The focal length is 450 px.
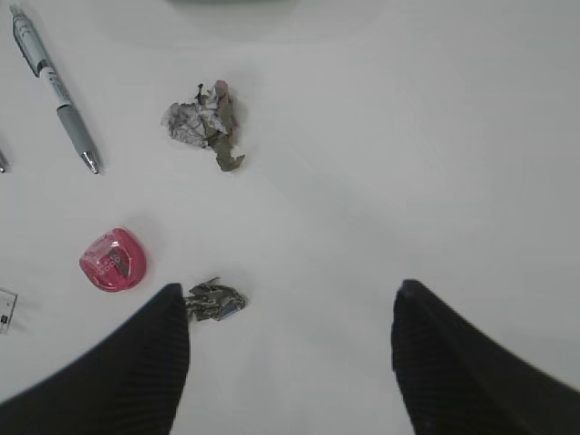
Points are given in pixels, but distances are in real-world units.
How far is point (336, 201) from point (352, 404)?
5.38 inches

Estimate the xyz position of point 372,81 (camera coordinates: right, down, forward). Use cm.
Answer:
(5.8, -9.6, 31.3)

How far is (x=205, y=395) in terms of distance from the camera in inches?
12.46

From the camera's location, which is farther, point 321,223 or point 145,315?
point 321,223

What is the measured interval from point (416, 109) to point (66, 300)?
285 millimetres

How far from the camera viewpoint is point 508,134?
0.30 m

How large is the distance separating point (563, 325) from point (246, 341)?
0.683 feet

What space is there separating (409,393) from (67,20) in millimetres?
362

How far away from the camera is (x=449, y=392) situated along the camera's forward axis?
0.08 m

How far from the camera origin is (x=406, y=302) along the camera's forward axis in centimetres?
10.4

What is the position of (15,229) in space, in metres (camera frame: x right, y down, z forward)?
(-0.204, 0.009, 0.337)

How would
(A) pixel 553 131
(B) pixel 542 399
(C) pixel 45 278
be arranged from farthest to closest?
(C) pixel 45 278, (A) pixel 553 131, (B) pixel 542 399

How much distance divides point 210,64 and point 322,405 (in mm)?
253

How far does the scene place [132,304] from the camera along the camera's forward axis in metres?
0.33

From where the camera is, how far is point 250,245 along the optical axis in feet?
1.04

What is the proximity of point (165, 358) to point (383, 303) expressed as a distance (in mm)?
229

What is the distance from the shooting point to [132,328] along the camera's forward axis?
9.1 cm

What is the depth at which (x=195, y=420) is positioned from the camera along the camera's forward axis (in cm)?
31.7

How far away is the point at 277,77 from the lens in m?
0.32

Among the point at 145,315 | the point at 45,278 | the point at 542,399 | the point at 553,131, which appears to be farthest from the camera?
the point at 45,278

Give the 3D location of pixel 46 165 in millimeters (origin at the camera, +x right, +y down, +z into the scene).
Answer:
(-182, -39, 337)

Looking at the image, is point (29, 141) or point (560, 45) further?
point (29, 141)

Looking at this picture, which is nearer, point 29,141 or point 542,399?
point 542,399
